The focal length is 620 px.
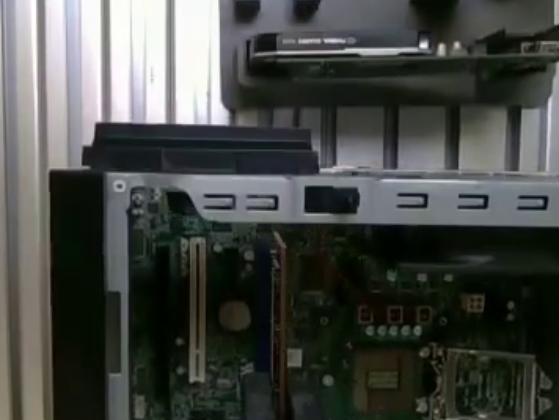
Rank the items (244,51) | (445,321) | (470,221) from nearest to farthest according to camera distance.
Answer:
(470,221) < (244,51) < (445,321)

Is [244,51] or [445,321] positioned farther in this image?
[445,321]

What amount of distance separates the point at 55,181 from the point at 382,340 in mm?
248

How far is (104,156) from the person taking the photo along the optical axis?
22.9 centimetres

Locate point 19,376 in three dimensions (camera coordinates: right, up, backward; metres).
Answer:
(-0.166, -0.107, -0.383)

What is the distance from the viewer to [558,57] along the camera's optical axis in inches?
12.69

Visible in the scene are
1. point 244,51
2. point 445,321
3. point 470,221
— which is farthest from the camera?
point 445,321

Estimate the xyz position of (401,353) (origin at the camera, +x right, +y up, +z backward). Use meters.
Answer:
(0.076, -0.090, -0.392)

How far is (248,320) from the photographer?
1.238ft

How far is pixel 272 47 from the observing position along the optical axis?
0.309 m

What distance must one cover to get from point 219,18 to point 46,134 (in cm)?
12.8

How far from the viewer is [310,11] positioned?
376mm

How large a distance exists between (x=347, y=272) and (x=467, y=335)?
8.6 centimetres

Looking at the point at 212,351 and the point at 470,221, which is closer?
the point at 470,221

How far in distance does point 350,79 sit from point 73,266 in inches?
8.81

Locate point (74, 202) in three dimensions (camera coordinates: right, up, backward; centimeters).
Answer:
(-7.2, 0.3, -21.3)

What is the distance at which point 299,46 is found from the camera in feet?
1.015

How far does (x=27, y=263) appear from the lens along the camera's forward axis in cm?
37.8

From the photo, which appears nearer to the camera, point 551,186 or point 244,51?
point 551,186

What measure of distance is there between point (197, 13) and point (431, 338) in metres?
0.248

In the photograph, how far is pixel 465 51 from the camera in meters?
0.315

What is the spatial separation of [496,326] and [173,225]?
0.211 meters

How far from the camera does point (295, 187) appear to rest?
0.221 metres
